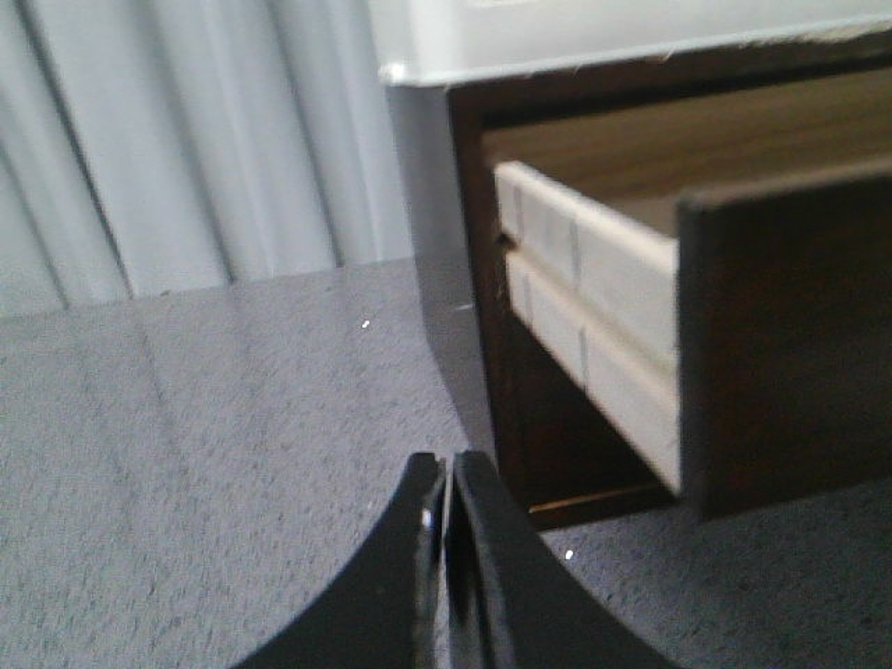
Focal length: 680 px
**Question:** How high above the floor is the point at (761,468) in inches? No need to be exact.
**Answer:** It's 5 in up.

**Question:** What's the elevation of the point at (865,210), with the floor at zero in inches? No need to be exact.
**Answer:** Its height is 7 in.

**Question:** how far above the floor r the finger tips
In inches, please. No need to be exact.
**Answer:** The drop is 6 in.

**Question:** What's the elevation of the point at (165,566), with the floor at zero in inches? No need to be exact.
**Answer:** Its height is 0 in.

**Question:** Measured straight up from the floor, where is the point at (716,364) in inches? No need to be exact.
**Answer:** Its height is 6 in.

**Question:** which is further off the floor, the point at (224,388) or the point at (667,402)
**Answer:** It's the point at (667,402).

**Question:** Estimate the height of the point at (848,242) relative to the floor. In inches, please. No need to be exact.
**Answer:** Its height is 7 in.

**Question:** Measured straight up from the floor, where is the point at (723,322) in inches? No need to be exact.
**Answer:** Its height is 6 in.

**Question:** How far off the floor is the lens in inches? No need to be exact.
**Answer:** The camera is at 9 in.

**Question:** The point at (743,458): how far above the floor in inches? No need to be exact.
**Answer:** Its height is 5 in.

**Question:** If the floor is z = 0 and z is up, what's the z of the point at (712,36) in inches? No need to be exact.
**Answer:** It's 8 in up.

